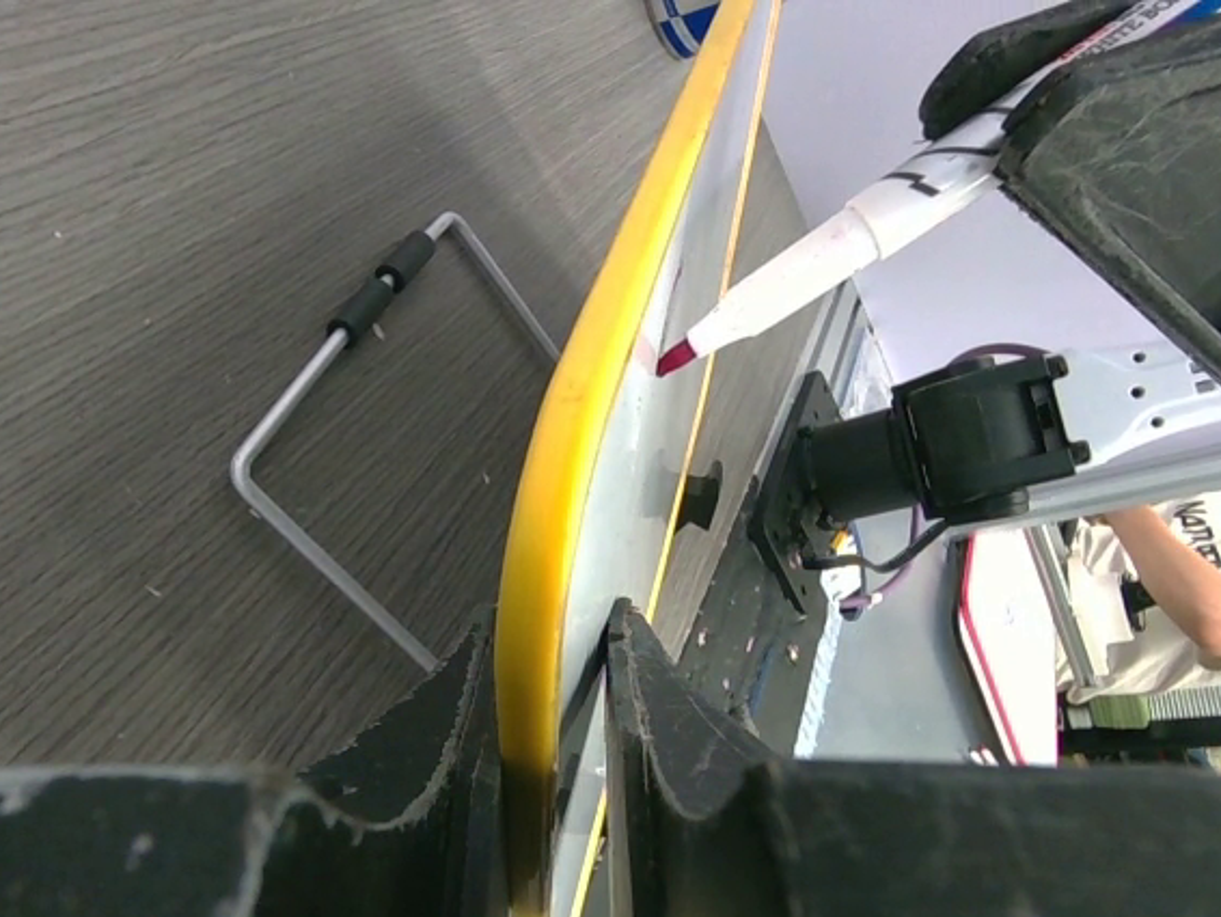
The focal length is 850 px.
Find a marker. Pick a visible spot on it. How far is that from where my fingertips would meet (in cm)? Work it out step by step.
Where the fingertips would meet: at (554, 626), depth ≈ 14.9 cm
Marker: at (943, 178), depth ≈ 11.6 cm
Ahead = object depth − fingertip depth = 11.6 − 14.9 = -3.3 cm
Right of the fingertips ≈ 5.4 cm
Down from the fingertips ≈ -6.6 cm
Total distance = √(ahead² + right² + down²) = √((-3.3)² + 5.4² + (-6.6)²) = 9.1 cm
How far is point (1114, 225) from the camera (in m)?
0.122
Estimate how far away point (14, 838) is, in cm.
3.2
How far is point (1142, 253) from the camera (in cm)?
12.8
